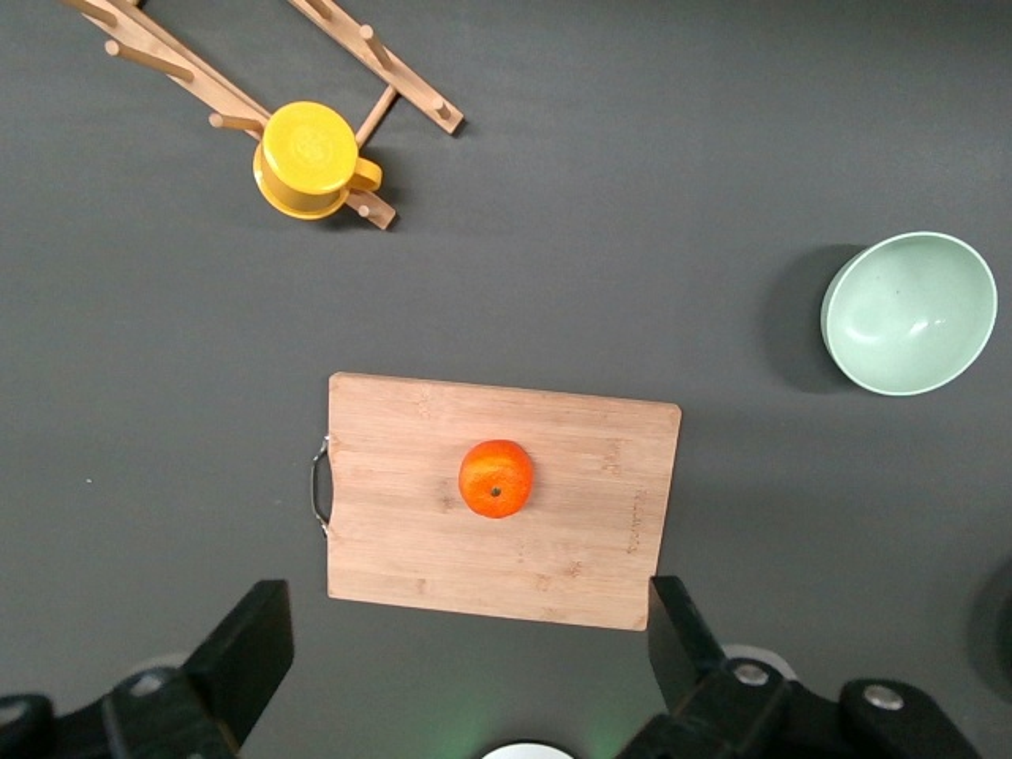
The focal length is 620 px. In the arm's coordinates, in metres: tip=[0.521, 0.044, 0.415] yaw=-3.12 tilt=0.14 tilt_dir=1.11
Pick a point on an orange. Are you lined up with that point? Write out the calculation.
Orange: at (497, 467)
Where the gripper would land: (528, 357)
Gap right in the image ≈ -0.027 m
Gap up in the image ≈ -0.084 m
Image right, in the arm's axes = (cos(yaw), sin(yaw)) = (cos(-3.12), sin(-3.12)) = (-1.000, -0.022)
Image up, in the arm's axes = (-sin(yaw), cos(yaw)) = (0.022, -1.000)
Move = gap right × image right + gap up × image up = -0.027 × (-1.000, -0.022) + (-0.084) × (0.022, -1.000) = (0.025, 0.085) m
New position = tip + move = (0.521, 0.044) + (0.025, 0.085) = (0.546, 0.129) m
Length of the move = √(0.025² + 0.085²) = 0.089 m
Lined up (within 0.02 m)? 0.089 ≥ 0.02, so no
